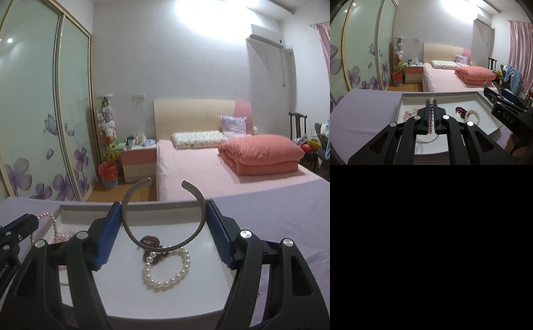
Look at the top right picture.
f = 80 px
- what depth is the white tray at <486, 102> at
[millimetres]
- 254 mm
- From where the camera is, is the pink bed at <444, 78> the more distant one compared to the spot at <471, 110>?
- Yes
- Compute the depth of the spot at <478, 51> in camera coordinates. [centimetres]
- 222.2 cm
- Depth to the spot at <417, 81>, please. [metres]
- 1.971 m
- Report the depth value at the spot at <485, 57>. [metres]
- 2.352 m
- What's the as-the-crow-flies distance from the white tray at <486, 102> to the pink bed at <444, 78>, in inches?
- 40.5 in
